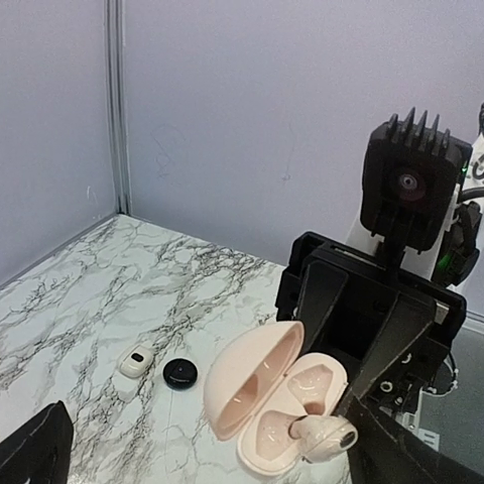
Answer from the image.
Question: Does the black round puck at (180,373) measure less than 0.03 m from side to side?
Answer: No

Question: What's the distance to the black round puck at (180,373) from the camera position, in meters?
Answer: Depth: 0.468 m.

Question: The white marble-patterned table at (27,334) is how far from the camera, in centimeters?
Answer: Depth: 53.3 cm.

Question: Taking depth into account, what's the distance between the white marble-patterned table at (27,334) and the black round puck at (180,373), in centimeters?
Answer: Approximately 28.7 cm.

